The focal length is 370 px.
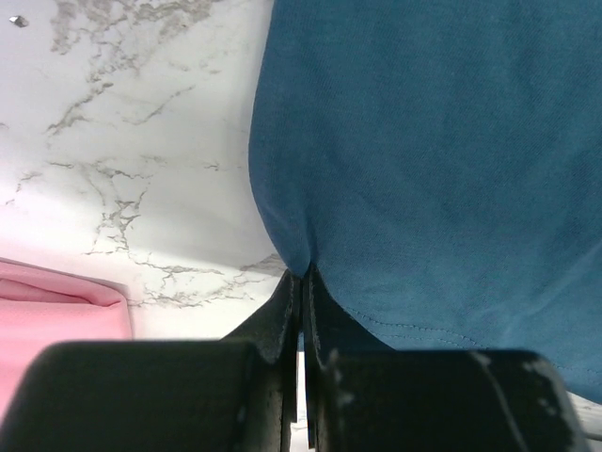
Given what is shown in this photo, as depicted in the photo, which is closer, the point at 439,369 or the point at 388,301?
the point at 439,369

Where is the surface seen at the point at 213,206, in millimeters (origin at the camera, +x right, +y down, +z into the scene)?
(-33, -7, 133)

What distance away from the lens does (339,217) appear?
0.435 feet

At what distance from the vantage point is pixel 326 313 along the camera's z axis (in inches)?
3.73

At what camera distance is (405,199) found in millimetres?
126

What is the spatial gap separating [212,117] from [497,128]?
0.085 metres

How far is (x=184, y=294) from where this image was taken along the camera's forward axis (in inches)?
6.67

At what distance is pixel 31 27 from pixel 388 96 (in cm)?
9.8

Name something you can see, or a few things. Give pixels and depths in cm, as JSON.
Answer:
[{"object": "blue cloth", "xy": [433, 160], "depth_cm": 11.7}]

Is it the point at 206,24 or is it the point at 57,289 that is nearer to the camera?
the point at 206,24

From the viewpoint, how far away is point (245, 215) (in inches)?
5.29

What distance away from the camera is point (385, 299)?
0.158 meters

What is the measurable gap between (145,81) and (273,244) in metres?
0.070

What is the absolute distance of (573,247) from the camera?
131 millimetres

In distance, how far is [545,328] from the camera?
0.159 meters

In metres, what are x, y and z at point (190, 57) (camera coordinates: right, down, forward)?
(-0.031, -0.046, 0.099)

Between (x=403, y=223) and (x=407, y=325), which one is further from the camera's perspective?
(x=407, y=325)

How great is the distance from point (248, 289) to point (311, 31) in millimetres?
107
